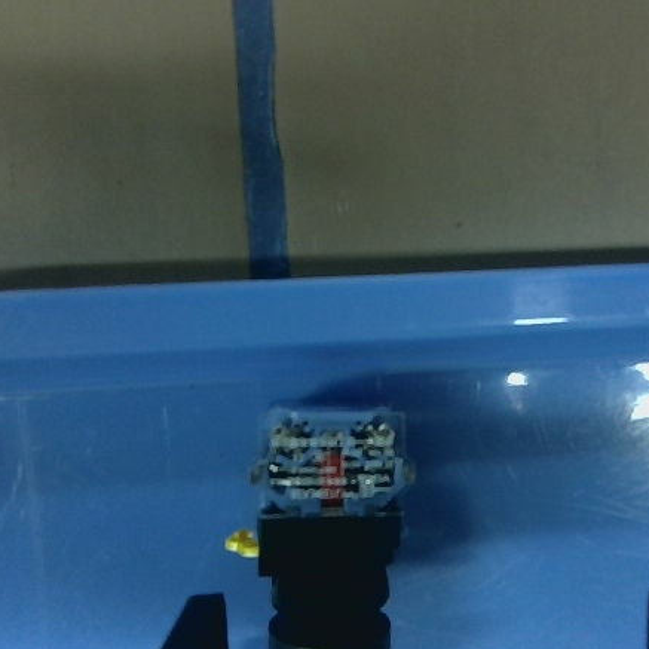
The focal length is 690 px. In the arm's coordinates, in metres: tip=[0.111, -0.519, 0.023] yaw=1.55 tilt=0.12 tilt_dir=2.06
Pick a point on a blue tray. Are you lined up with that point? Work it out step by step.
Blue tray: pixel (627, 429)
Where the gripper would land: (415, 566)
Gap right in the picture ≈ 0.059 m
Gap up in the picture ≈ 0.035 m
Picture right, in the arm's axes = (cos(yaw), sin(yaw)) = (cos(1.55), sin(1.55)) = (0.021, 1.000)
Picture up, in the arm's axes = (-sin(yaw), cos(yaw)) = (-1.000, 0.021)
Move = gap right × picture right + gap up × picture up = 0.059 × (0.021, 1.000) + 0.035 × (-1.000, 0.021) = (-0.034, 0.060) m
Goal = tip + move = (0.111, -0.519) + (-0.034, 0.060) = (0.077, -0.459) m
Length of the move = √((-0.034)² + 0.060²) = 0.069 m
Lined up (within 0.02 m)? 0.069 ≥ 0.02, so no
